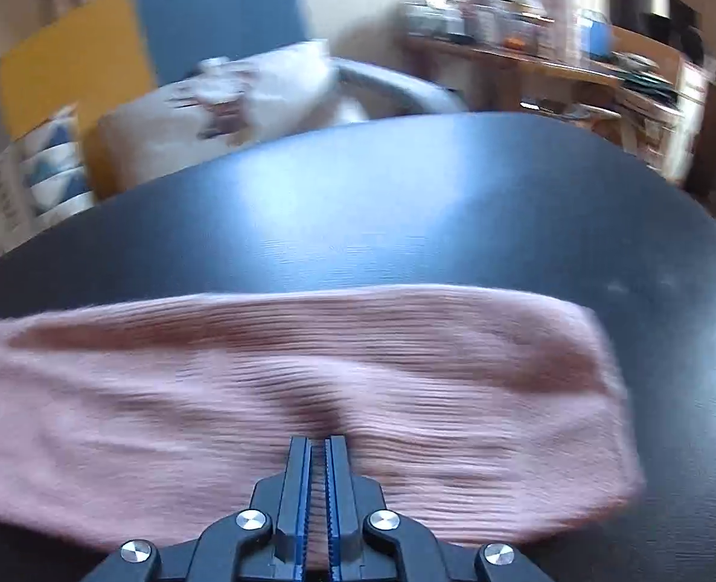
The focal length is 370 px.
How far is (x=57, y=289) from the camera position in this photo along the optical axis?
0.21 m

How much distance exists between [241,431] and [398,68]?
4.227 feet

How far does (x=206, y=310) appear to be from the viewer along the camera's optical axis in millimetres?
148

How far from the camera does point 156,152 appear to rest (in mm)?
585

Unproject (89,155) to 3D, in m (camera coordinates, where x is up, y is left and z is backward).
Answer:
(0.334, 0.583, -0.633)

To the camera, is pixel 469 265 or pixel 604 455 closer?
pixel 604 455

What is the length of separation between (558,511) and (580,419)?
0.04 metres

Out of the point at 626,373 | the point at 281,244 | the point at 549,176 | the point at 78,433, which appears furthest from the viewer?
the point at 549,176

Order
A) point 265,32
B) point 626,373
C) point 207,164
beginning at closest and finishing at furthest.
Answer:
point 626,373 → point 207,164 → point 265,32

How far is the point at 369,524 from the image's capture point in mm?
70

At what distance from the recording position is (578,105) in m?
0.87

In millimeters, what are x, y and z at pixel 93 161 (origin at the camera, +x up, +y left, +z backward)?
(320, 577, -643)

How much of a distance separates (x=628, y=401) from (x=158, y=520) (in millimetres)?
193

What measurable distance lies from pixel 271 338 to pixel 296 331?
0.01m

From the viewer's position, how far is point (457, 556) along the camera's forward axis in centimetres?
6.3

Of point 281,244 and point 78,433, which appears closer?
point 78,433

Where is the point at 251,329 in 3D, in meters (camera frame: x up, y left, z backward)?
(-0.015, 0.043, -0.144)

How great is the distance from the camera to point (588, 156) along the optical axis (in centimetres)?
31.5

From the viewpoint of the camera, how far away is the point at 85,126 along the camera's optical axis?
1.984 feet

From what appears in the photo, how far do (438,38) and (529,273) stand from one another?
1075 millimetres

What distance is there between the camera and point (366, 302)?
14.6 cm

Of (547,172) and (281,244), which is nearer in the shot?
(281,244)

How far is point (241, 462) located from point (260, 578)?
5.8 cm
